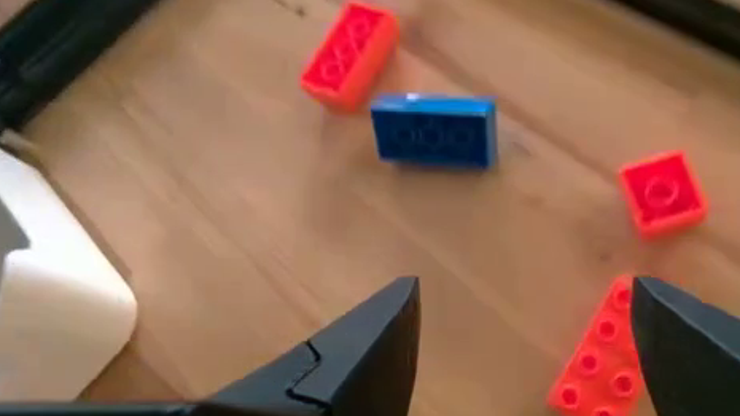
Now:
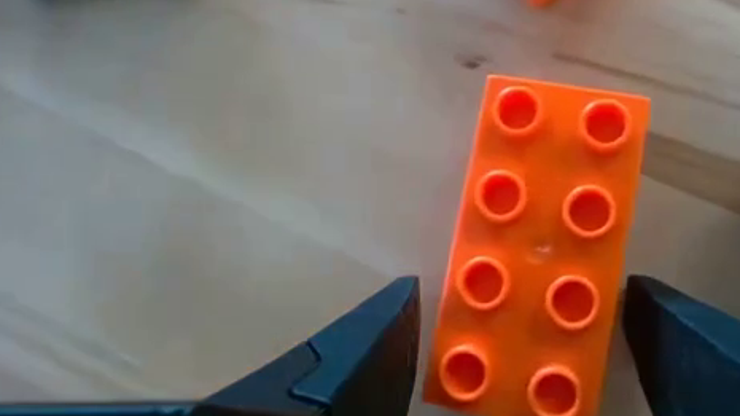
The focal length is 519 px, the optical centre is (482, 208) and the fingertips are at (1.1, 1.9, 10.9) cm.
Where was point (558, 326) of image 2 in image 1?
[614, 393]
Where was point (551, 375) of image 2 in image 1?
[604, 411]
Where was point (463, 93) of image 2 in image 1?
[597, 273]
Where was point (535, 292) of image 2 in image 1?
[608, 375]
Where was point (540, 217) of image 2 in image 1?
[619, 344]
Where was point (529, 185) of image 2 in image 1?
[618, 329]
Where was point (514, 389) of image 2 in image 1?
[587, 411]
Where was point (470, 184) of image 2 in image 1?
[595, 321]
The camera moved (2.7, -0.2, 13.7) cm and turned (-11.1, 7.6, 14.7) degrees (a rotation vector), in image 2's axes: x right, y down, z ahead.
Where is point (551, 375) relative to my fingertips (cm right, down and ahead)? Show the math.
In image 1: (604, 411)
Lens distortion: small
Corrected for the turn = (604, 411) rotated by (11.1, -7.6, -14.7) degrees = (561, 273)
Parallax in y = 273 - 375 = -102 px
Pixels from centre = 273 - 208 = 65 px
Depth = (focal length × move down - pixels from centre × move ahead) / parallax = (519 × (-0.2) - 65 × 13.7) / (-102) = (-103.8 - 890.5) / (-102) = -994.3 / (-102) = 9.7 cm
Right of the camera = (x - centre x) × depth / focal length = (551 - 482) × 9.7 / 519 = 1.3 cm
Down from the camera = (y - centre y) × depth / focal length = (375 - 208) × 9.7 / 519 = 3.1 cm
Offset = (right, down, depth) - fingertips = (1.3, 3.1, 9.7) - (1.1, 1.9, 10.9) = (0.2, 1.2, -1.2) cm
Between the fingers? yes
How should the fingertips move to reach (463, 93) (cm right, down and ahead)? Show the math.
In image 1: (597, 273)
Lens distortion: small
Corrected for the turn = (597, 273) rotated by (11.1, -7.6, -14.7) degrees = (527, 151)
Parallax in x = 527 - 463 = 64 px
Pixels from centre = 527 - 482 = 45 px
Depth = (focal length × move right - pixels from centre × move ahead) / parallax = (519 × 2.7 - 45 × 13.7) / 64 = (1401.3 - 616.5) / 64 = 784.8 / 64 = 12.3 cm
Right of the camera = (x - centre x) × depth / focal length = (463 - 482) × 12.3 / 519 = -0.5 cm
Down from the camera = (y - centre y) × depth / focal length = (93 - 208) × 12.3 / 519 = -2.7 cm
Offset = (right, down, depth) - fingertips = (-0.5, -2.7, 12.3) - (1.1, 1.9, 10.9) = (-1.6, -4.6, 1.4) cm
Between the fingers? no
